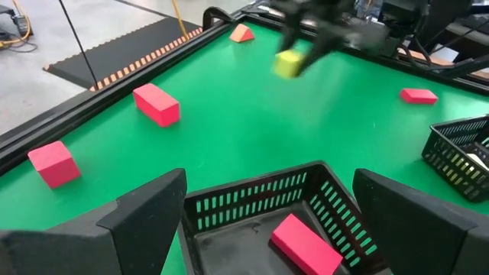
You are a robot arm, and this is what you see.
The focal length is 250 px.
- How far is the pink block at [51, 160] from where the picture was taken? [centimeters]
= 24.2
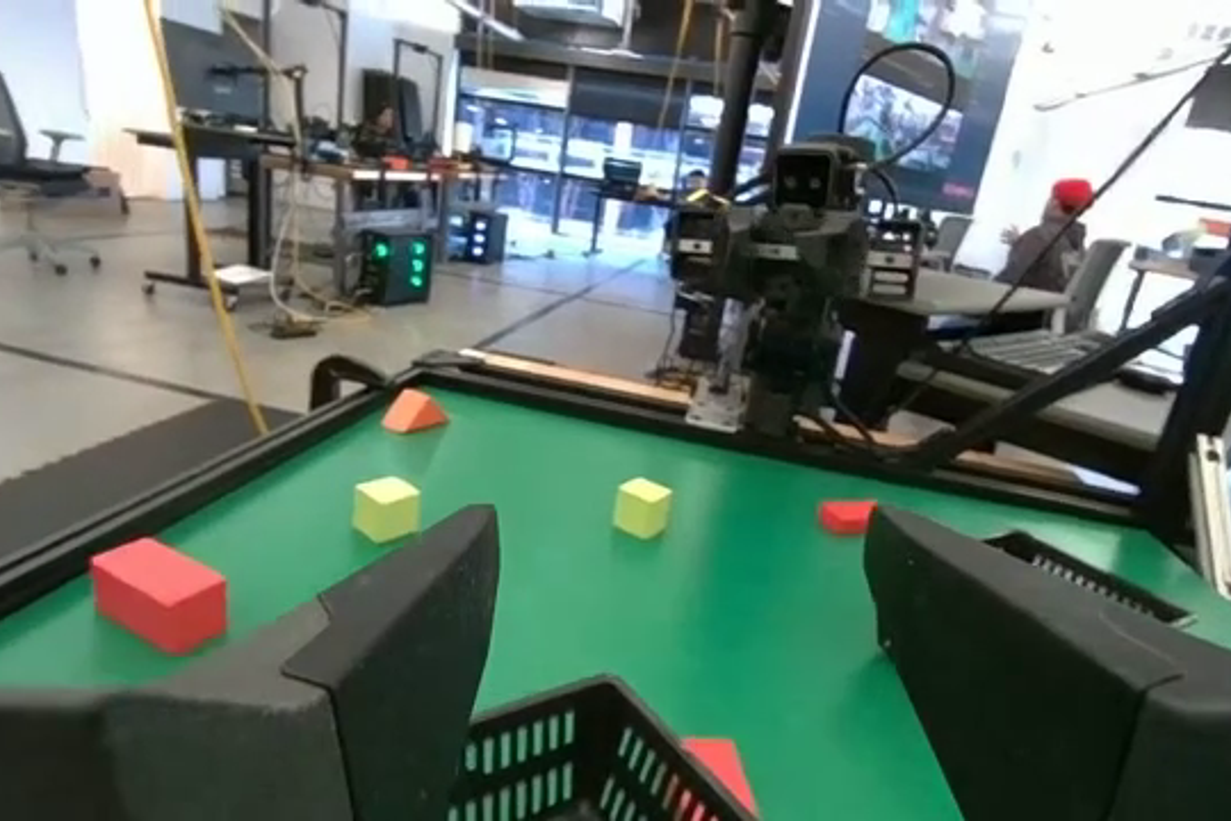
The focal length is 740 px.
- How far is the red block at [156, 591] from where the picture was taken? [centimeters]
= 34.8
